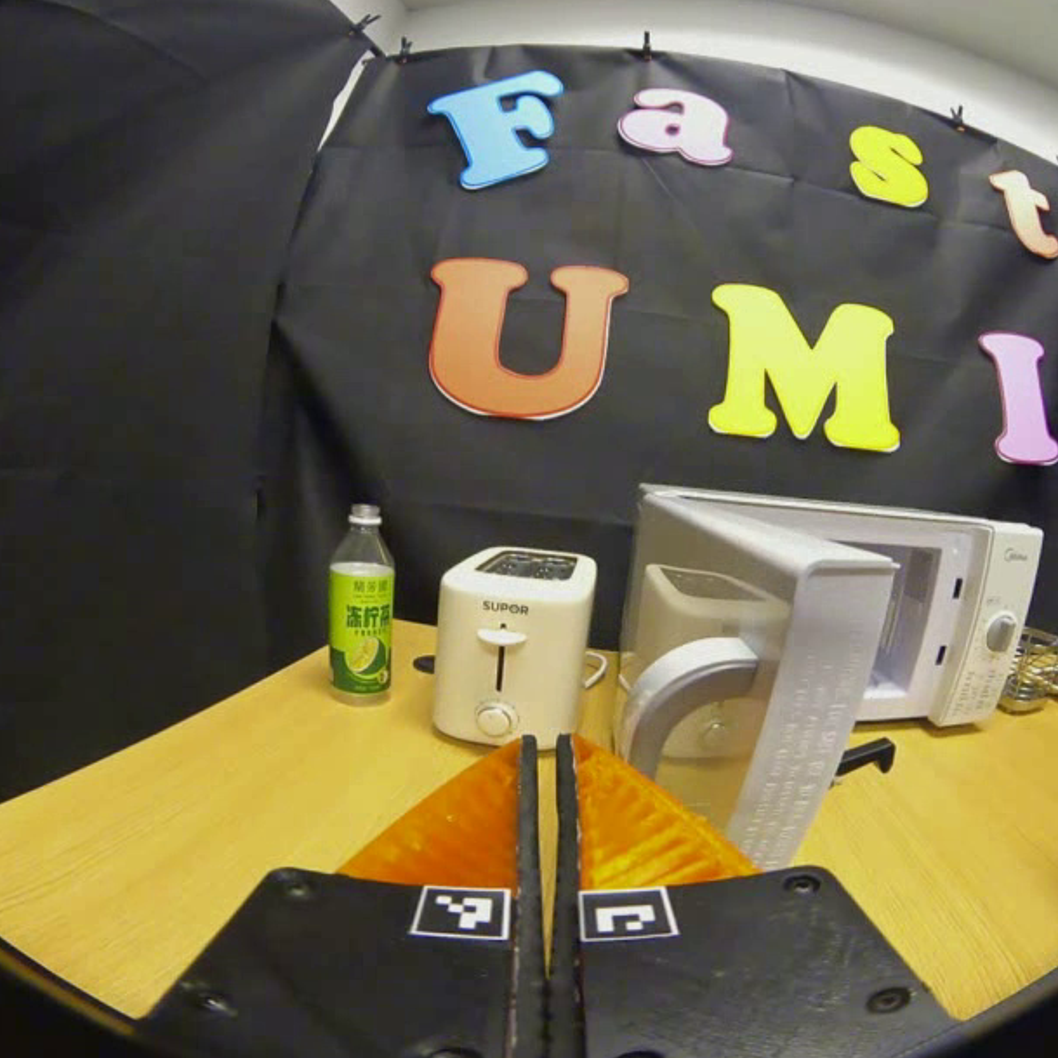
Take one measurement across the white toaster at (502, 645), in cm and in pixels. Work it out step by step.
Real size ≈ 11.2 cm
Endpoints: (437, 637), (584, 655)
Size in the image = √((584 - 437)² + (655 - 637)²) = 148 px
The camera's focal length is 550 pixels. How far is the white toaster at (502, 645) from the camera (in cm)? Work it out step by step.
Depth = focal length × real size / size in the image = 550 × 11.2 / 148 = 41.6 cm
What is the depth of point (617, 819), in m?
0.097
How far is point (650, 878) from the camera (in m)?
0.076
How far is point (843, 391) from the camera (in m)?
0.789
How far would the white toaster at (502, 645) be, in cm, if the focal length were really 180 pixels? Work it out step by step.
Depth = focal length × real size / size in the image = 180 × 11.2 / 148 = 13.6 cm
